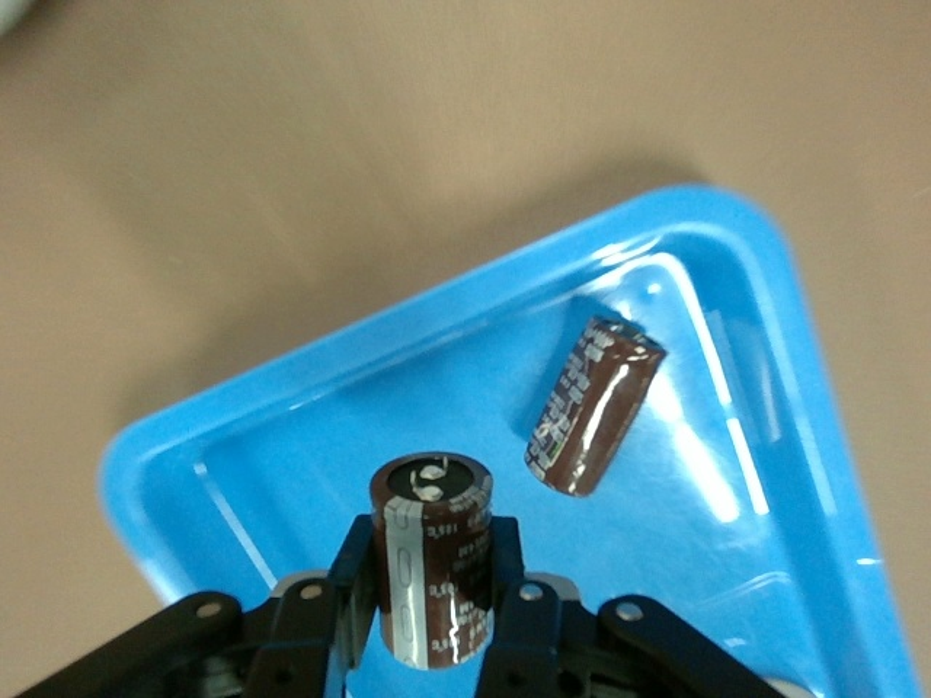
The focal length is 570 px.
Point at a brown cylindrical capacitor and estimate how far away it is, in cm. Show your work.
Position in the image: (431, 498)
Endpoints: (430, 452), (430, 668)
Size in the image = 668 − 452 = 216 px
Actual size ≈ 5.1 cm
Distance from the camera = focal length × actual size / size in the image = 570 × 5.1 / 216 = 13.5 cm
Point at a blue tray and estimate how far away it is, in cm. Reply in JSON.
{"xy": [725, 512], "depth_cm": 23.4}
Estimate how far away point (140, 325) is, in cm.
22.5
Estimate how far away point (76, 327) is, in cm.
22.7
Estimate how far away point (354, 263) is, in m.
0.21
